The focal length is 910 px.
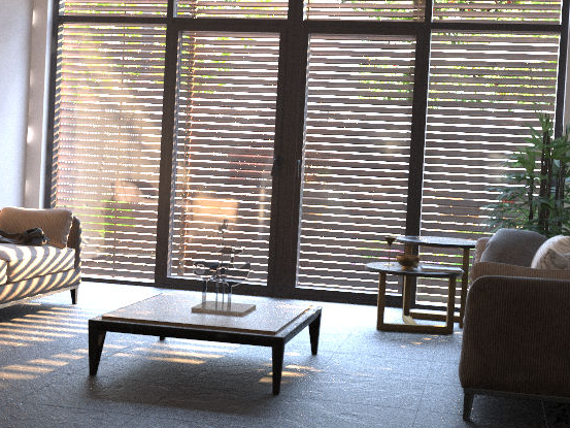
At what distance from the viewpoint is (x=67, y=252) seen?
684 cm

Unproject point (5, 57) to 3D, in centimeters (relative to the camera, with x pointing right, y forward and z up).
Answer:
(-241, 787, 135)

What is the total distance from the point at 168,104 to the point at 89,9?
119 centimetres

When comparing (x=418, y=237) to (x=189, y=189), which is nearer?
(x=418, y=237)

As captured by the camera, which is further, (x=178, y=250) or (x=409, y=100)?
(x=178, y=250)

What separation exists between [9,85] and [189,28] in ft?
5.39

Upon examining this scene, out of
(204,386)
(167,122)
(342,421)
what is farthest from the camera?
(167,122)

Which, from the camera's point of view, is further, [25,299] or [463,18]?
[463,18]

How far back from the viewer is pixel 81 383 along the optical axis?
4.63 m

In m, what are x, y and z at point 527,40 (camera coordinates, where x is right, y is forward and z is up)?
(2.01, 7.53, 1.44)

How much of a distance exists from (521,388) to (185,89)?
483 cm

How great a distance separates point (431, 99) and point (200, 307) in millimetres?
3455

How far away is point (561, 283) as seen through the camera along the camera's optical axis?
417cm

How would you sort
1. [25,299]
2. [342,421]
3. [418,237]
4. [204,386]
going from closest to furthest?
[342,421]
[204,386]
[25,299]
[418,237]

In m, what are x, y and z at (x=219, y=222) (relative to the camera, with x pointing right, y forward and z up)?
(-0.59, 8.17, -0.07)

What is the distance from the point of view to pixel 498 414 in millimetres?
4436

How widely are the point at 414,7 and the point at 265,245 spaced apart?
2.43 meters

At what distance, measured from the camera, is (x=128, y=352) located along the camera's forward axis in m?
5.42

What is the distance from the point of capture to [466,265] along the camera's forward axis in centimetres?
686

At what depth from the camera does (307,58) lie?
787 cm

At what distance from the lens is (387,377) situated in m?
5.09

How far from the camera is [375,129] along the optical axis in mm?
7830

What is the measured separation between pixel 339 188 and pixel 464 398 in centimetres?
380
